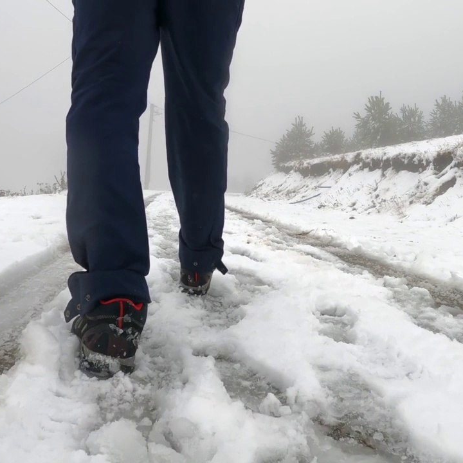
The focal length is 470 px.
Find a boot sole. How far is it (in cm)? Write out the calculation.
Position in the image: (104, 364)
Edge pixels: (80, 362), (136, 368)
Size in pixels = sqrt((136 - 80)**2 + (368 - 362)**2) = 56 px
Real size ~ 10.4 cm
Distance from the camera = focal length * real size / size in pixels = 470 * 10.4 / 56 = 87.3 cm
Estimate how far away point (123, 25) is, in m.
0.91
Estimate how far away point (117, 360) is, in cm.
87.2
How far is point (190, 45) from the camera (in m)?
0.98
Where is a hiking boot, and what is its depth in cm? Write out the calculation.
Position in the image: (110, 337)
Edge pixels: (90, 374), (130, 299)
Size in pixels = sqrt((130 - 90)**2 + (374 - 299)**2) = 85 px
Real size ~ 15.8 cm
Distance from the camera = focal length * real size / size in pixels = 470 * 15.8 / 85 = 87.4 cm
